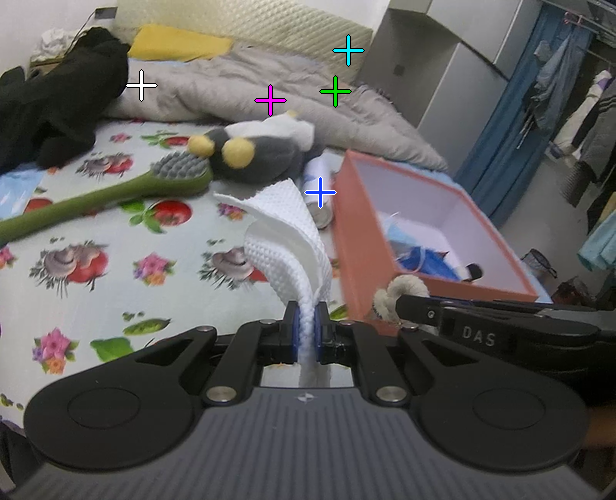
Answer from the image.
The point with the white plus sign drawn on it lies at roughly six hundred thirty-two millimetres from the camera.
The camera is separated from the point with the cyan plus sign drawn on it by one thousand seven hundred eighty-six millimetres.
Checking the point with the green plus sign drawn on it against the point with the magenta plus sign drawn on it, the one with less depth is the point with the magenta plus sign drawn on it.
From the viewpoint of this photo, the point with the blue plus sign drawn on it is five hundred twelve millimetres away.
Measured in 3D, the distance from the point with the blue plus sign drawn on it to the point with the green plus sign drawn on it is seven hundred fifty-four millimetres.
